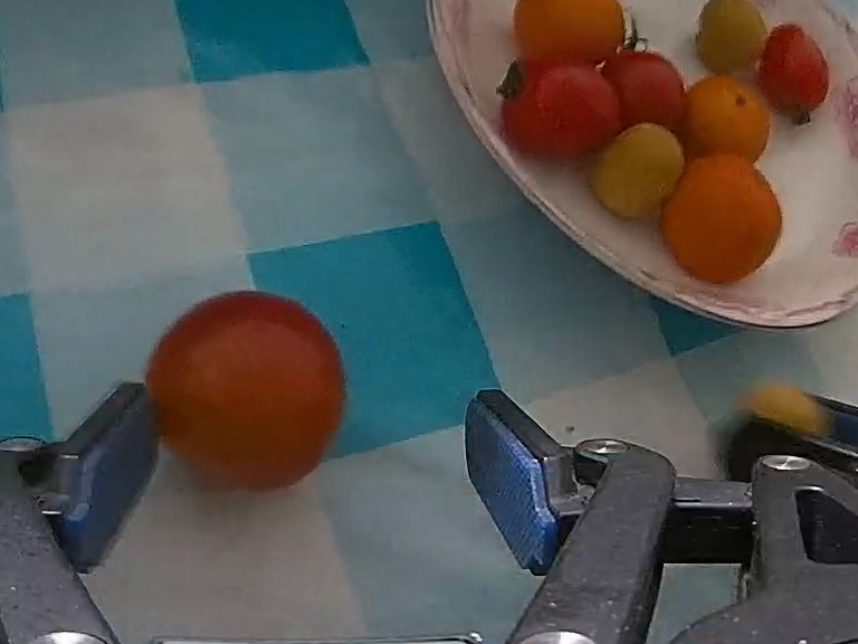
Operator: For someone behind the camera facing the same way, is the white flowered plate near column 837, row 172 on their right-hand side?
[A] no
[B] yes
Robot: [B]
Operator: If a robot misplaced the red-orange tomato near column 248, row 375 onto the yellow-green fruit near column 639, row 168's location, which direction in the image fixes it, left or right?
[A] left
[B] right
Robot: [A]
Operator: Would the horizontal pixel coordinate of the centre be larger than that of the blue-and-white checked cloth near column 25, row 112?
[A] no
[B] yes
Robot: [B]
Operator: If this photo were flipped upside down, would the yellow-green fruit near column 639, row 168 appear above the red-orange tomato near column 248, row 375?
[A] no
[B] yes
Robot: [A]
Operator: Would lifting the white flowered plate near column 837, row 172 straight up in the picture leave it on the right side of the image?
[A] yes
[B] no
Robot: [A]
